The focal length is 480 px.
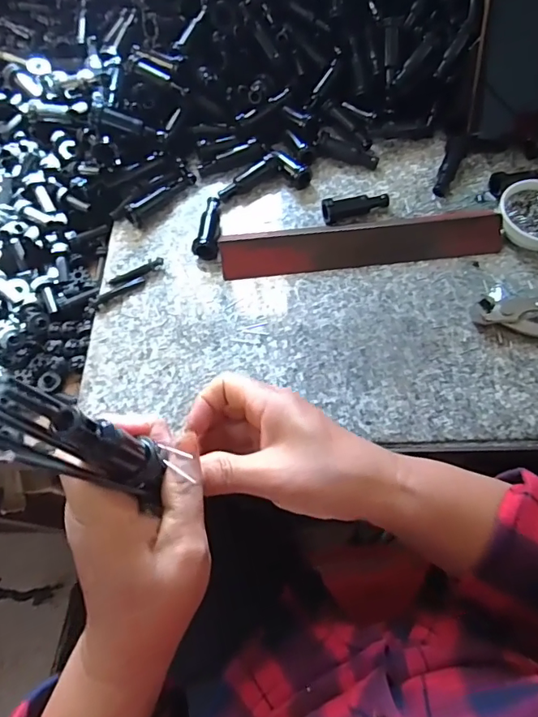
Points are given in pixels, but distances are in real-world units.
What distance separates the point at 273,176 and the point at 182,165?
95 millimetres

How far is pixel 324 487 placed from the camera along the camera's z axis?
10.65 inches

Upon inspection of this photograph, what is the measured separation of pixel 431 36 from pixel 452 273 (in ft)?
0.839

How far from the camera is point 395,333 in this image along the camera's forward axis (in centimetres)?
40.9

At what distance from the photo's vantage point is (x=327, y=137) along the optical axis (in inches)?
18.68

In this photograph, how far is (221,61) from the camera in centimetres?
47.0

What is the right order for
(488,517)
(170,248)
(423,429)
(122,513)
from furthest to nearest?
(170,248) → (423,429) → (488,517) → (122,513)

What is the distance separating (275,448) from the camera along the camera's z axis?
28.1cm

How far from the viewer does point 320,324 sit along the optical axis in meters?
0.417

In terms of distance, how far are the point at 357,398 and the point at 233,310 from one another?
0.439 feet

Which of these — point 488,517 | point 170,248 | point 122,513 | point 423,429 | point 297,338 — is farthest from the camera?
point 170,248

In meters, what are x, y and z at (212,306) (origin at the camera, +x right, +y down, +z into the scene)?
(-0.048, -0.050, 0.431)

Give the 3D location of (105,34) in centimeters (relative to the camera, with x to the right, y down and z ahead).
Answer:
(-17.3, -35.0, 49.7)

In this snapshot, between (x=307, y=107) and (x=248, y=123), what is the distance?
7.3 cm

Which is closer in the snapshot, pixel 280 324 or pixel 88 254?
pixel 280 324

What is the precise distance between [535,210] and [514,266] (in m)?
0.061

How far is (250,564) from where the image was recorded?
0.526 meters

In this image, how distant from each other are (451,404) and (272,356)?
152 mm

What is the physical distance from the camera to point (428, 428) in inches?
14.78

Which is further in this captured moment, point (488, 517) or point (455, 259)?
point (455, 259)

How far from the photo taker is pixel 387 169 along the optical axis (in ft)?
1.583

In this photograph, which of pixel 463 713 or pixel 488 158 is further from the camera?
pixel 488 158

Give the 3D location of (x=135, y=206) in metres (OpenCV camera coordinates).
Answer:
(-0.124, -0.147, 0.452)
